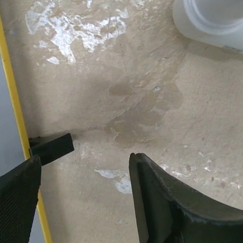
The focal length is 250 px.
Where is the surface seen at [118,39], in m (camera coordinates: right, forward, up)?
(-0.002, 0.163, 0.053)

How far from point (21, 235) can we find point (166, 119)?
4.43 inches

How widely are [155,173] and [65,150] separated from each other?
79 millimetres

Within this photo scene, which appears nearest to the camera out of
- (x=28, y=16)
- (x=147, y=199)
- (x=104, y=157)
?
(x=147, y=199)

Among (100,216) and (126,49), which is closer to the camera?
(126,49)

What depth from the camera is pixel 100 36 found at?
0.536ft

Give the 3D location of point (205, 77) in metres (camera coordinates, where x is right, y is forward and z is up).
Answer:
(0.054, 0.167, 0.029)

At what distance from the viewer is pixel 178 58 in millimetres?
164

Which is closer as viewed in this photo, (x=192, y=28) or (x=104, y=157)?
(x=192, y=28)

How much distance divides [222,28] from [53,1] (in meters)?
0.106

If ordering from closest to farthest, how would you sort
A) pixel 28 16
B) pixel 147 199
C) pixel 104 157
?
pixel 147 199
pixel 28 16
pixel 104 157

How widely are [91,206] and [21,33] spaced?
0.137 metres

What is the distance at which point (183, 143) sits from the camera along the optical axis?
179 millimetres

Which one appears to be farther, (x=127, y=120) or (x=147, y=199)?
(x=127, y=120)

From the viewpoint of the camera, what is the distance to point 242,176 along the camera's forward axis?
7.20 inches

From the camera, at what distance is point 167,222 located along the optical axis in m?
0.078

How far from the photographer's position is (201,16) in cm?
11.5

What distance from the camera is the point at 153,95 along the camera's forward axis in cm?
17.2

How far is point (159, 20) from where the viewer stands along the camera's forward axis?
159 millimetres

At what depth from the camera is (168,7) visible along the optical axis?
0.157m

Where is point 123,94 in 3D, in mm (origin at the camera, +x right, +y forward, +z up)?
(1, 173, 18)

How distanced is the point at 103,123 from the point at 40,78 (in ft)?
0.178

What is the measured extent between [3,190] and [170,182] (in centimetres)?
6.5
